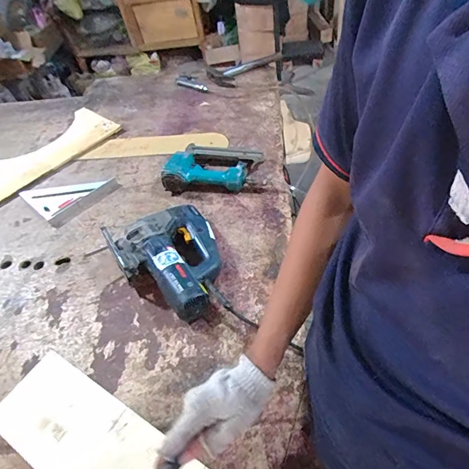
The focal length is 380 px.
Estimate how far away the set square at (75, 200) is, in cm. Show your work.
Endpoints: (23, 199), (120, 186)
Real size ≈ 24.6 cm
Size in the image = √((120 - 23)² + (199 - 186)²) = 98 px
Distance from the camera = focal length × real size / size in the image = 380 × 24.6 / 98 = 95.4 cm
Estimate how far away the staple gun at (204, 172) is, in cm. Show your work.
Endpoints: (163, 166), (263, 162)
Real size ≈ 24.3 cm
Size in the image = √((263 - 163)² + (166 - 162)²) = 100 px
Distance from the camera = focal length × real size / size in the image = 380 × 24.3 / 100 = 92.3 cm
